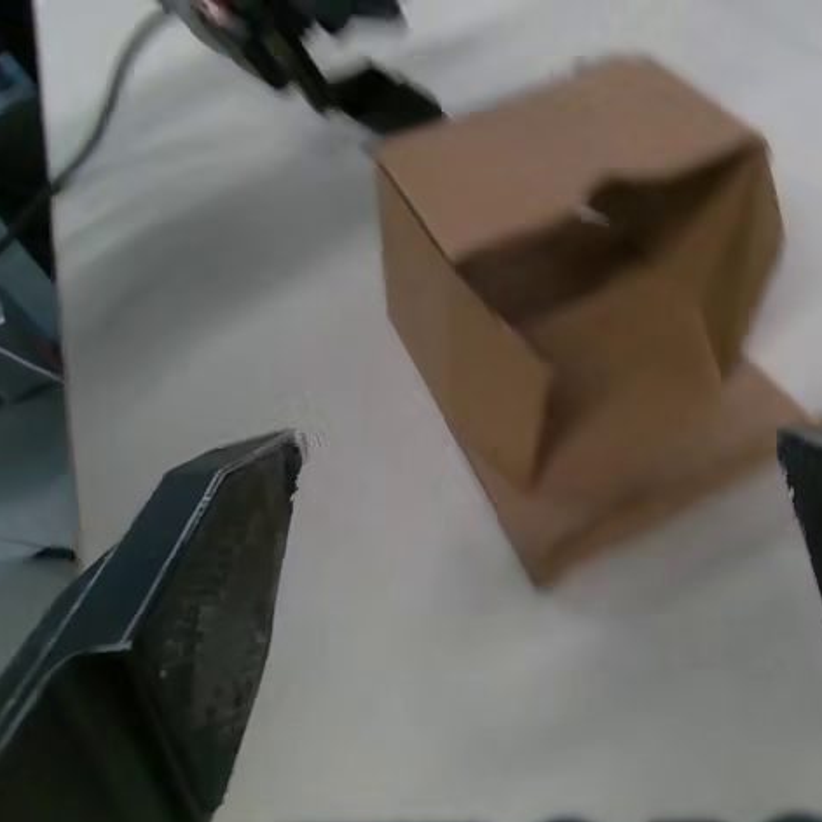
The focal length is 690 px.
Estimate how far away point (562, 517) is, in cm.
20.7
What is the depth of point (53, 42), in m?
0.454
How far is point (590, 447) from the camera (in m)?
0.220
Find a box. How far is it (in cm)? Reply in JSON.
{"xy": [585, 184], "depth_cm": 20.3}
